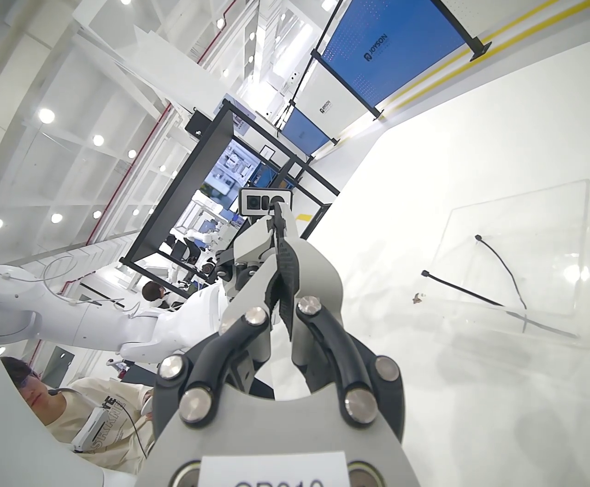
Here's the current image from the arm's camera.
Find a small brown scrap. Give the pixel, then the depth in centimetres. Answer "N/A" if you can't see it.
[417, 299], 22.8 cm
